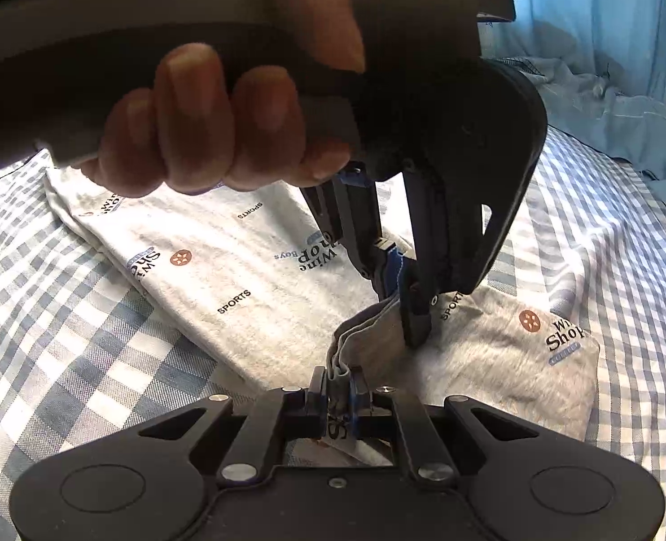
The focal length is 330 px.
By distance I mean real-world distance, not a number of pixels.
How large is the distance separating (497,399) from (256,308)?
0.503 feet

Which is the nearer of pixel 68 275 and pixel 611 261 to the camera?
pixel 68 275

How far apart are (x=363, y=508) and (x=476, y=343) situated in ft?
0.512

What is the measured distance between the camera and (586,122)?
2.112 feet

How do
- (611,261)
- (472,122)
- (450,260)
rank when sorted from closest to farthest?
1. (472,122)
2. (450,260)
3. (611,261)

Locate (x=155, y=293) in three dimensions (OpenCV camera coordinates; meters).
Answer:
(-0.115, 0.013, 0.196)

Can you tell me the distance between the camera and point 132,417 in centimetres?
14.9

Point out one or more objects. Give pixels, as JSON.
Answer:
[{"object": "rumpled light-blue cloth", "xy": [612, 102]}]

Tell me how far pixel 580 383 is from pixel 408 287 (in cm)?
13.6

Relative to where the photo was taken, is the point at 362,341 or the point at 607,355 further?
the point at 607,355

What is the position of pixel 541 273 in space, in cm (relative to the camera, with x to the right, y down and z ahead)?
(18.7, 0.0, 26.1)

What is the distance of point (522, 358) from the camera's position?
0.563 ft

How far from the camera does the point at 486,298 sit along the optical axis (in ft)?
0.649

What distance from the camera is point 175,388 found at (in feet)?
0.544

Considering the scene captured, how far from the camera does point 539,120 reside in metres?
0.075

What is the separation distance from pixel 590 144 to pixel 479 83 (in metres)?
0.823

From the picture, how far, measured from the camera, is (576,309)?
225 millimetres

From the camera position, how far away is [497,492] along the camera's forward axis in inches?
1.73
